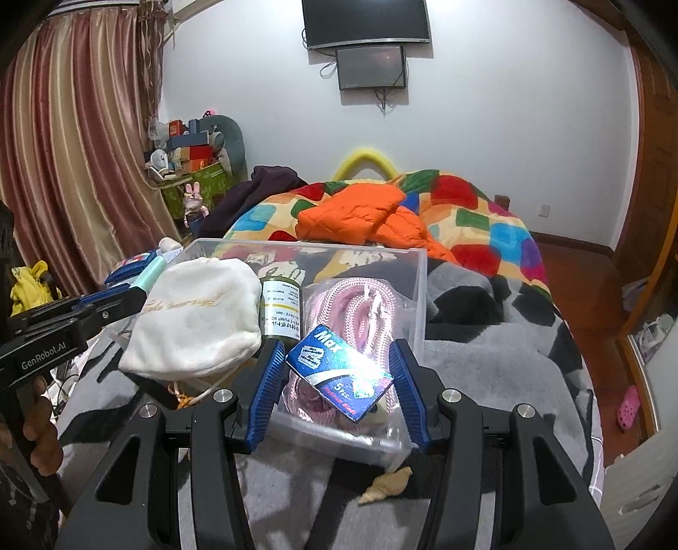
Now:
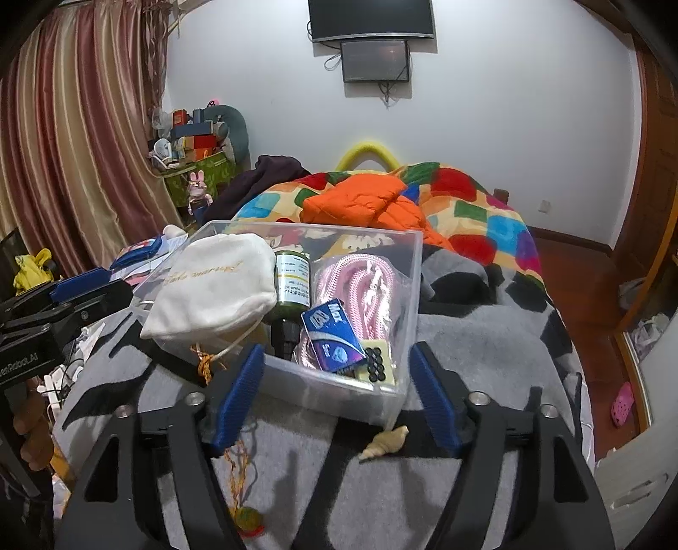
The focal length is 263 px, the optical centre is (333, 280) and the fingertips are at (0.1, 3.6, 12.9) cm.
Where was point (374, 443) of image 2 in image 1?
[374, 486]
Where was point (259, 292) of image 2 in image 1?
[241, 332]
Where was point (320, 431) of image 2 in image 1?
[315, 472]
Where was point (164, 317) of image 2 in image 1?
[141, 352]
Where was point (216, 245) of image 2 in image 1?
[196, 272]
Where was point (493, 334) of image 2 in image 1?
[502, 357]
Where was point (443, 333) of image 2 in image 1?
[449, 361]
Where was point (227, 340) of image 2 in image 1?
[208, 382]
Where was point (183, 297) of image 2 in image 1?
[159, 331]
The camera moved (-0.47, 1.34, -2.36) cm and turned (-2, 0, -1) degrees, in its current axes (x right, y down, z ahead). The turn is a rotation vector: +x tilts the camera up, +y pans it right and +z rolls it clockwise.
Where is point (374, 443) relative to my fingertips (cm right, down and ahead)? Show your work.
Same point in image 1: (374, 486)
Lens distortion: too large to triangulate
Estimated depth ≈ 15.6 cm
Right of the camera ≈ 2.8 cm
Down from the camera ≈ 11.3 cm
From the fingertips = (right, down, depth) - fingertips = (2.8, 11.3, 15.6) - (0.1, 3.6, 12.9) = (2.7, 7.7, 2.7) cm
Is that point where the fingertips would close? no
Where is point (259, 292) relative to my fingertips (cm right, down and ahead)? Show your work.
Same point in image 1: (241, 332)
Lens distortion: small
With the camera's turn undone = (241, 332) rotated by (2, 0, 1) degrees = (241, 321)
Shift in y = 321 - 292 = 29 px
Pixels from centre = 321 - 280 = 41 px
Depth = (focal length × move down - pixels from centre × move ahead) / shift = (263 × 1.34 - 41 × (-2.36)) / 29 = (352.42 - (-96.76)) / 29 = 449.18 / 29 = 15.5 cm
Right of the camera = (x - centre x) × depth / focal length = (259 - 333) × 15.5 / 263 = -4.4 cm
Down from the camera = (y - centre y) × depth / focal length = (292 - 280) × 15.5 / 263 = 0.7 cm
From the fingertips = (right, down, depth) - fingertips = (-4.4, 0.7, 15.5) - (0.1, 3.6, 12.9) = (-4.5, -2.9, 2.6) cm
Is that point where the fingertips would close? no
